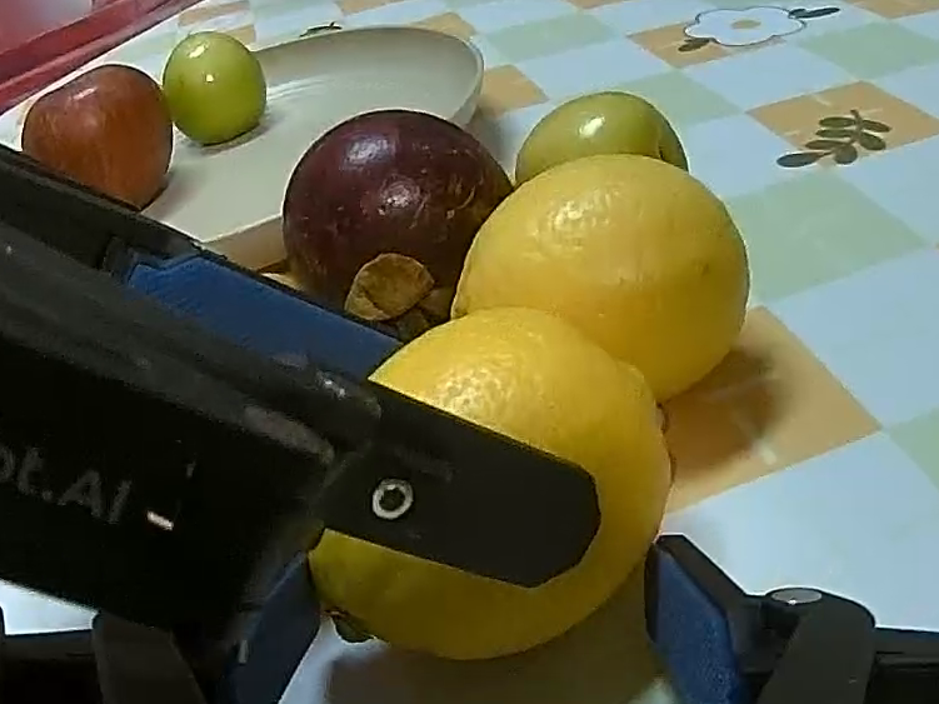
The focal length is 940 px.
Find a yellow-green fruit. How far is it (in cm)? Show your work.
Location: (625, 248)
Edges: (494, 212), (744, 315)
Apparent size = √((744 - 494)² + (315 - 212)²) = 270 px
True size ≈ 5.5 cm
Distance from the camera = focal length × true size / apparent size = 940 × 5.5 / 270 = 19.1 cm
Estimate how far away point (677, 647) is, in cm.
11.6
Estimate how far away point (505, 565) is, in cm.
10.9
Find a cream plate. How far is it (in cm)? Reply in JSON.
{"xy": [223, 196], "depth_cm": 33.8}
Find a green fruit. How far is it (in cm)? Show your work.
Location: (605, 123)
Edges: (524, 140), (671, 128)
Apparent size = √((671 - 524)² + (140 - 128)²) = 147 px
True size ≈ 3.9 cm
Distance from the camera = focal length × true size / apparent size = 940 × 3.9 / 147 = 24.9 cm
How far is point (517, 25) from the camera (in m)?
0.45
